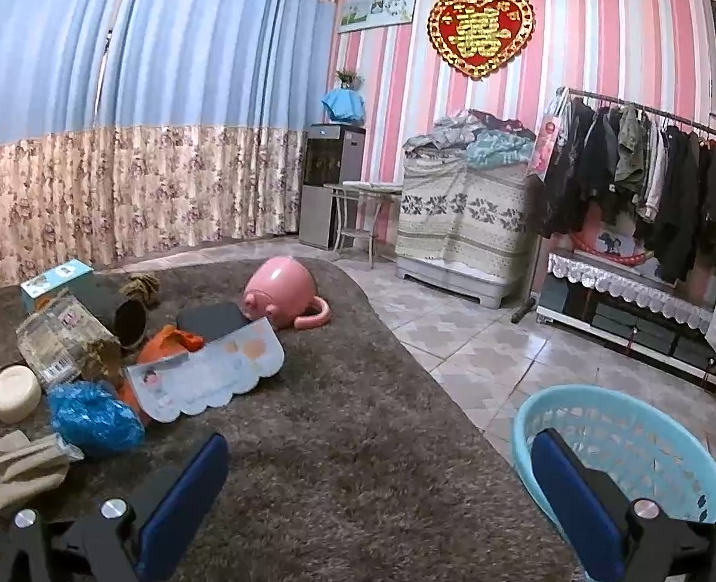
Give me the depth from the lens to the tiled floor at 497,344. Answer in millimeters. 1602 millimeters
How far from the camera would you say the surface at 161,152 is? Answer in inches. 85.7 inches
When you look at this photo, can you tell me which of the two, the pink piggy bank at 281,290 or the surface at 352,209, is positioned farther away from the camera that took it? the surface at 352,209
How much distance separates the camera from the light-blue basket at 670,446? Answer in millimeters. 277 millimeters
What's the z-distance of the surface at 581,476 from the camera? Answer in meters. 0.071 meters
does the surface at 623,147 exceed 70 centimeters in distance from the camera yes
